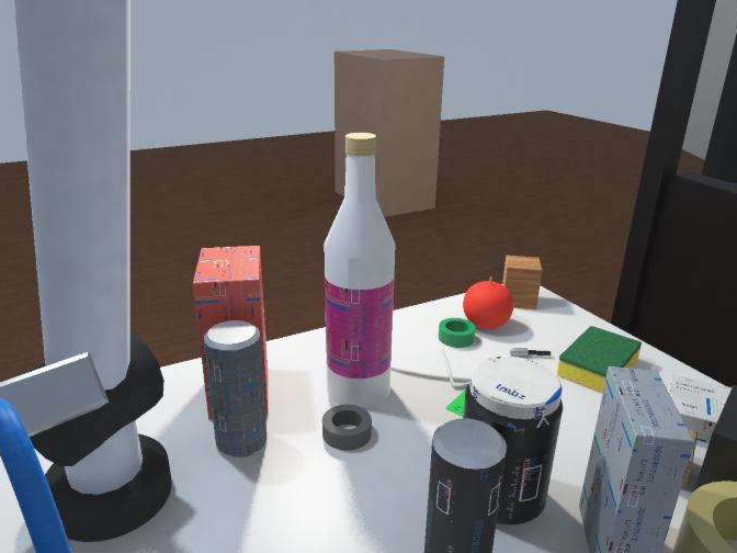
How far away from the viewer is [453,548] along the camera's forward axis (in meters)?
0.452

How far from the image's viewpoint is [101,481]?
50.9cm

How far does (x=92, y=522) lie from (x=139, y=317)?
185.0cm

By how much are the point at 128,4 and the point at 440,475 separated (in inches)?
14.69

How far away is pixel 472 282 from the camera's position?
256.5 cm

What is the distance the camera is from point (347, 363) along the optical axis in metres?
0.665

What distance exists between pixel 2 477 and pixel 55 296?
0.272 meters

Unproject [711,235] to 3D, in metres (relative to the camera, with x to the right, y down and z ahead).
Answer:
(1.022, -0.122, 1.836)

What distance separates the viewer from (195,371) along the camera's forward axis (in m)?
0.749

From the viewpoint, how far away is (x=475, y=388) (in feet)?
1.669

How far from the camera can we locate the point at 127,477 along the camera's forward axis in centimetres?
52.5

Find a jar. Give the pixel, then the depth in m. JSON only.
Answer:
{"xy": [523, 426], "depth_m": 0.489}

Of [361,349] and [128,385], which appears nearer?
[128,385]

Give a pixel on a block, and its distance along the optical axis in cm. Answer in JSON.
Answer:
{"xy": [522, 280], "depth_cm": 90.0}

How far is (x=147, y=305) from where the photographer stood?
2326 millimetres

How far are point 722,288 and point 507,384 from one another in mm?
1627

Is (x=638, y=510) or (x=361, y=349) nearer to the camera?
(x=638, y=510)

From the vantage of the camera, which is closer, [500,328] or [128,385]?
[128,385]

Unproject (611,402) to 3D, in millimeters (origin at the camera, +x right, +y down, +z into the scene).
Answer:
(191, 99, 483)

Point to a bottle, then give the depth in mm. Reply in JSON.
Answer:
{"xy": [359, 286], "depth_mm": 624}
